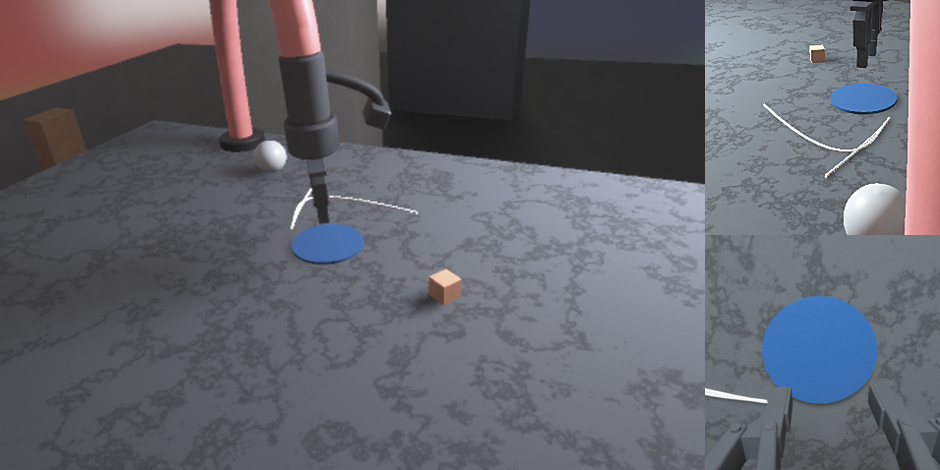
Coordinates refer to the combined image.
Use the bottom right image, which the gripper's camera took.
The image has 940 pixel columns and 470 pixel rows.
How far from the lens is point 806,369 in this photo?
0.597ft

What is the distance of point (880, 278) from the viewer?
158mm

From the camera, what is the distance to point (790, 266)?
15.4cm

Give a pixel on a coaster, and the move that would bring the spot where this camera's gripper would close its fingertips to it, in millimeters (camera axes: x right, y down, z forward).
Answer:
(819, 349), offset (-7, -28, 47)

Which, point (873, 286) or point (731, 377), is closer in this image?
point (873, 286)

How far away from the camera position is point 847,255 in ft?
0.50

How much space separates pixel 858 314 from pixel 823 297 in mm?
31

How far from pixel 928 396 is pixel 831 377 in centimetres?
9.3

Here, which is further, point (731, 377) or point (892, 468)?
point (892, 468)

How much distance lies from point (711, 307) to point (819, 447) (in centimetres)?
17.6

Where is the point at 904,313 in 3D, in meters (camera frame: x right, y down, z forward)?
(0.065, -0.031, 0.168)

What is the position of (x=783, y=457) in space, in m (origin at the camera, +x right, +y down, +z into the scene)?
(-0.044, 0.118, 0.228)

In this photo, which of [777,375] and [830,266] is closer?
[830,266]

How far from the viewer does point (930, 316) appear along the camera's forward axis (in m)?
0.17

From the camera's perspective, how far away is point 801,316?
16.4 centimetres

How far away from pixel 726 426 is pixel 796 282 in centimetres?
16.6

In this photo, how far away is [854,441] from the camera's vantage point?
8.63 inches

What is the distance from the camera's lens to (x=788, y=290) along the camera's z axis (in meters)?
0.16
